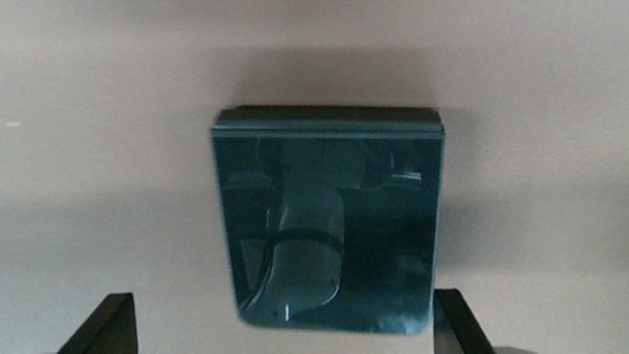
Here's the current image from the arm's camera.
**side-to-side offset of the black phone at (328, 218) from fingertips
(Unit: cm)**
1.4 cm to the right.

